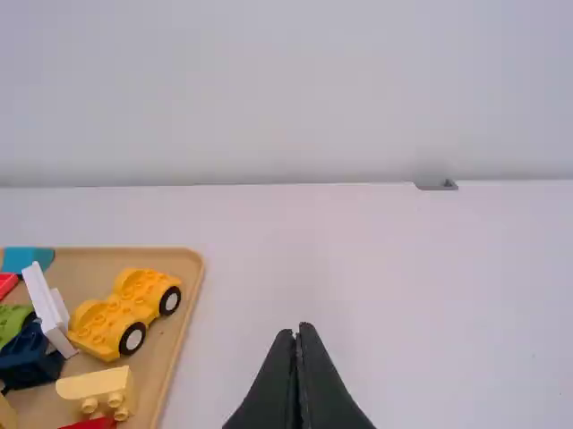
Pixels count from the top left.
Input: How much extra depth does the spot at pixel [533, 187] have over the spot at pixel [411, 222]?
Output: Along the depth axis, the spot at pixel [533, 187] lies beyond the spot at pixel [411, 222] by 86 mm.
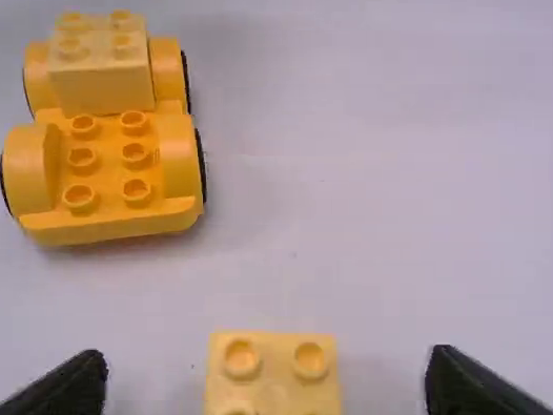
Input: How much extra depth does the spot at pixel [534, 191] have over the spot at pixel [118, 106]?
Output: Along the depth axis, the spot at pixel [534, 191] lies beyond the spot at pixel [118, 106] by 32 mm.
